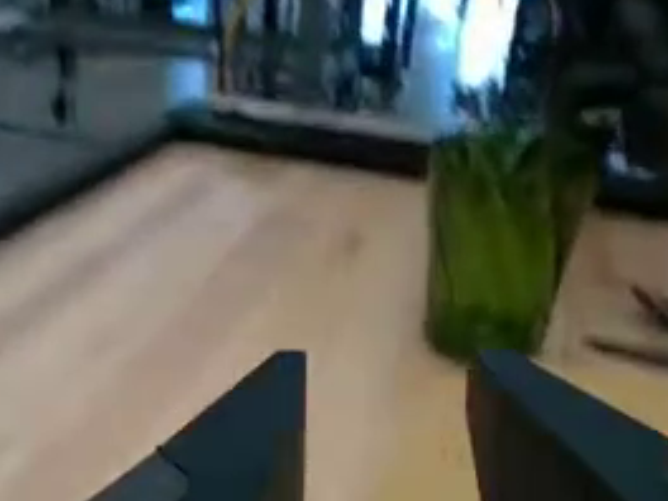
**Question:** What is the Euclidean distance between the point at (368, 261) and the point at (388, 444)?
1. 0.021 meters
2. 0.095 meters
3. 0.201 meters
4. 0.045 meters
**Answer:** 3.

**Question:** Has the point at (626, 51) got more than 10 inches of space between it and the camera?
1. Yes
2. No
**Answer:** 1.

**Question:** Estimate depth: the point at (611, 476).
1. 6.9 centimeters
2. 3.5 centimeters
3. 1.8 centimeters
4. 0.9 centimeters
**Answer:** 1.

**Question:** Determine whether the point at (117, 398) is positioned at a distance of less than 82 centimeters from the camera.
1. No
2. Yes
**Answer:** 2.

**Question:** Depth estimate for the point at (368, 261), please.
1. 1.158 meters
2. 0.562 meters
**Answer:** 2.

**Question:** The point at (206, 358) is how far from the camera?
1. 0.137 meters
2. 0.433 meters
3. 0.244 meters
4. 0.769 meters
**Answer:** 2.

